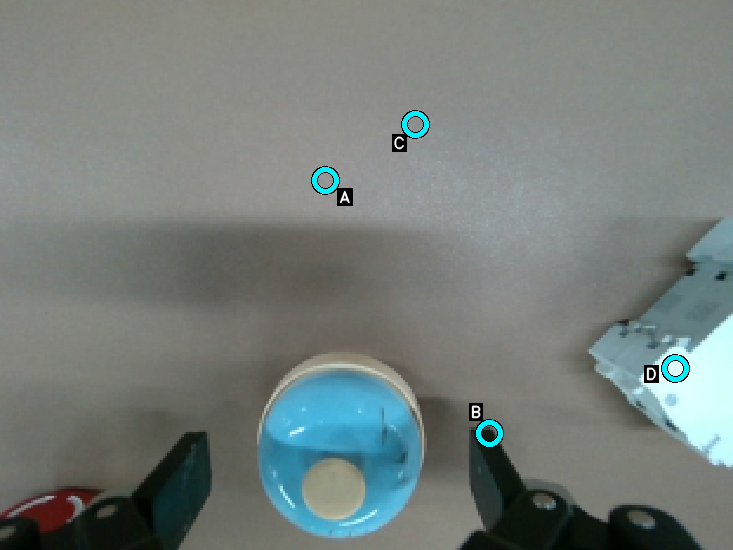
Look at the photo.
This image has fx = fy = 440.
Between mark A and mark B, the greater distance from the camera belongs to mark A.
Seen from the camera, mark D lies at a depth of 14 centimeters.
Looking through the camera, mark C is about 16 centimeters away.
